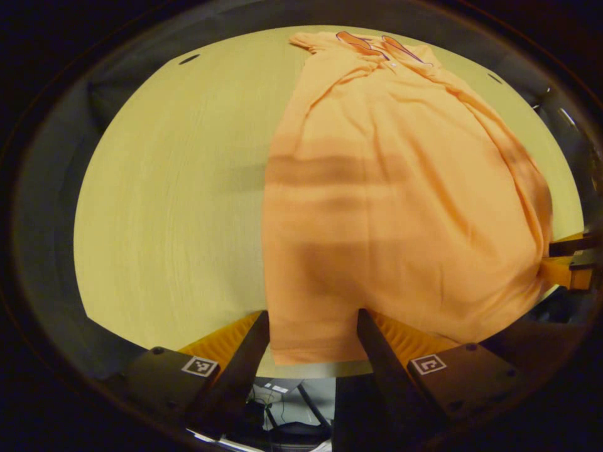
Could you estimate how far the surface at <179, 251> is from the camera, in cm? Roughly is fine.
15
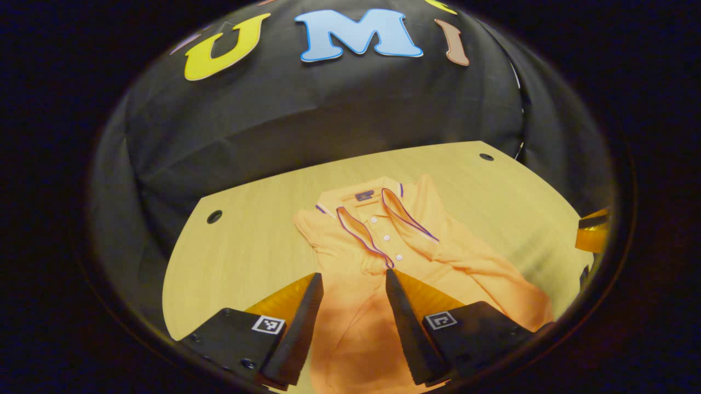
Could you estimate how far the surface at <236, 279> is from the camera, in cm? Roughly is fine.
23
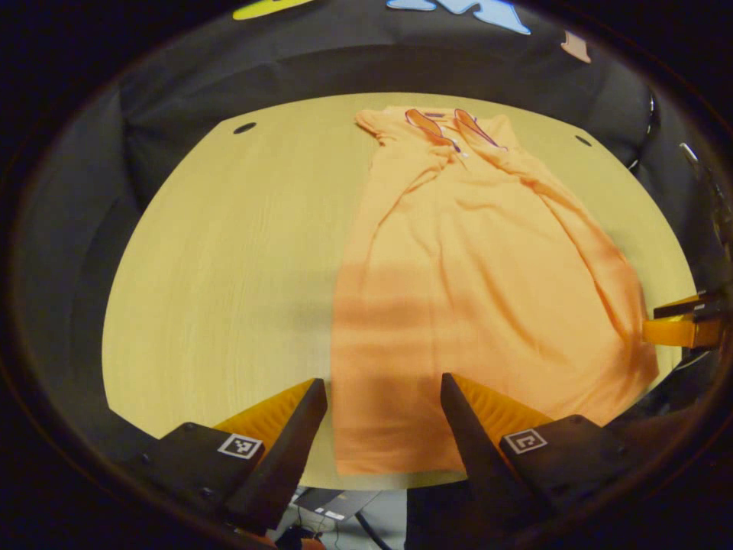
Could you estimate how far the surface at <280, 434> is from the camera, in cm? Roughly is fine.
8
